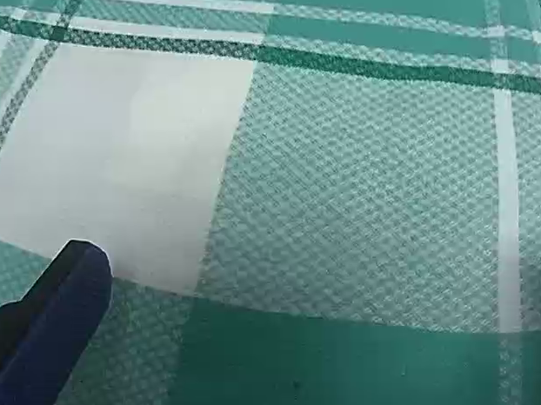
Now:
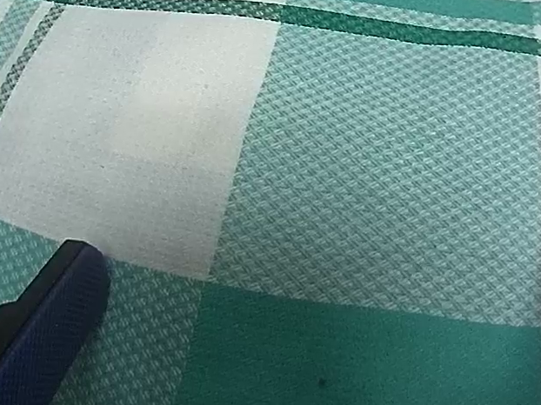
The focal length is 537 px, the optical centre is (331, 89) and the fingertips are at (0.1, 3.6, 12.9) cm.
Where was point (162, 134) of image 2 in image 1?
[150, 164]
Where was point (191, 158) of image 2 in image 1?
[178, 186]
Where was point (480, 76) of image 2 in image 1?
[440, 108]
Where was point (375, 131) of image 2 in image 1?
[342, 161]
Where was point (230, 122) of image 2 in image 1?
[211, 154]
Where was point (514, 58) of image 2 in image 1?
[472, 91]
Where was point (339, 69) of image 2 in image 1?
[311, 104]
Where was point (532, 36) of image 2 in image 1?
[489, 70]
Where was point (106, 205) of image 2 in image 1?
[102, 228]
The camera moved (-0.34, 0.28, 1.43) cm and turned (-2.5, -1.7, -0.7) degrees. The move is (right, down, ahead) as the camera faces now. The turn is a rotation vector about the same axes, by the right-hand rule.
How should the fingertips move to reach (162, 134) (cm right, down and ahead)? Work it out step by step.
In image 1: (150, 164)
Lens distortion: small
With the camera's turn undone = (150, 164) rotated by (2.5, 1.7, 0.7) degrees = (168, 138)
Shift in x = 168 - 162 = 6 px, too small to triangulate
Estimated depth ~ 13.0 cm
Right of the camera ~ -4.3 cm
Down from the camera ~ 1.1 cm
Offset = (right, down, depth) - fingertips = (-4.3, 1.1, 13.0) - (0.1, 3.6, 12.9) = (-4.4, -2.5, 0.1) cm
Would closing now pinch that exact spot? no
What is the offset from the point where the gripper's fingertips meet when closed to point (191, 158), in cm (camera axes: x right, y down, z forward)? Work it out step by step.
In image 1: (178, 186)
Lens distortion: small
With the camera's turn undone = (178, 186) rotated by (2.5, 1.7, 0.7) degrees = (195, 160)
Shift in x = 195 - 191 = 4 px, too small to triangulate
Estimated depth ~ 12.7 cm
Right of the camera = (x - centre x) * depth / focal length = (191 - 331) * 12.7 / 537 = -3.3 cm
Down from the camera = (y - centre y) * depth / focal length = (158 - 89) * 12.7 / 537 = 1.6 cm
Offset = (right, down, depth) - fingertips = (-3.3, 1.6, 12.7) - (0.1, 3.6, 12.9) = (-3.4, -2.0, -0.2) cm
Would closing now pinch that exact spot? no
